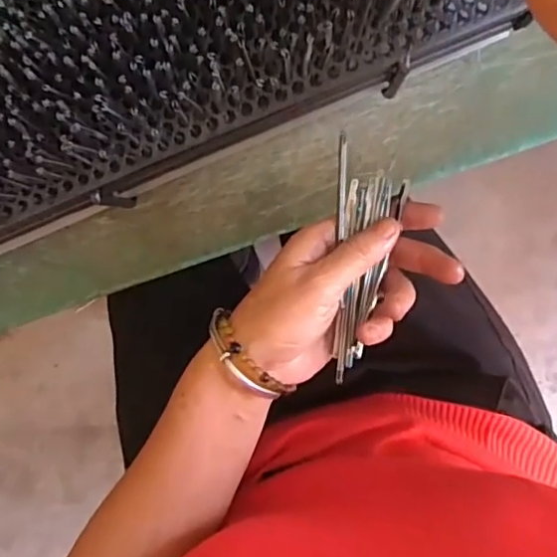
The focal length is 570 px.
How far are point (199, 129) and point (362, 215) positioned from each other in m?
0.120

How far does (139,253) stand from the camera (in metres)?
0.464

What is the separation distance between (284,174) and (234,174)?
0.040 metres

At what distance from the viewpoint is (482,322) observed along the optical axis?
0.494 meters

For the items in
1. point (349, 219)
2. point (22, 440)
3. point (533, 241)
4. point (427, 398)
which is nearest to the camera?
point (349, 219)

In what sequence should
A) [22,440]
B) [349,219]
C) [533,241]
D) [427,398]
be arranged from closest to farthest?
[349,219] < [427,398] < [533,241] < [22,440]

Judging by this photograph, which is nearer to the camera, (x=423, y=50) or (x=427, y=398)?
(x=423, y=50)

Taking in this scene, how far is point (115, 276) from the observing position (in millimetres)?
469

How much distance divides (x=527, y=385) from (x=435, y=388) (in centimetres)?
8.5

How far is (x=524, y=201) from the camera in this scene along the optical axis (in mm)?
1028

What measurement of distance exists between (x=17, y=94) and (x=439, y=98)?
296 mm

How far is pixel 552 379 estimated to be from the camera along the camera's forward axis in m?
1.071

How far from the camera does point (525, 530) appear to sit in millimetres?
274

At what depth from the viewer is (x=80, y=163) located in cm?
36.8

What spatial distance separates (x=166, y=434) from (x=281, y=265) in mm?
121

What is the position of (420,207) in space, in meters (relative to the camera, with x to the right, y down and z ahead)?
(0.083, -0.044, 0.337)

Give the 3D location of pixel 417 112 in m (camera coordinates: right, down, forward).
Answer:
(0.105, -0.128, 0.429)

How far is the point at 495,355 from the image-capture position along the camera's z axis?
0.479m

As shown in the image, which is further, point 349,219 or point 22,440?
point 22,440

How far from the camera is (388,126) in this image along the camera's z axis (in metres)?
0.434

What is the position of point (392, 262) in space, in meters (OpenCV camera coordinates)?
(0.066, -0.011, 0.339)

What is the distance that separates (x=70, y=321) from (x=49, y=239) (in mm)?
711

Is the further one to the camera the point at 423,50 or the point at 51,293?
the point at 51,293
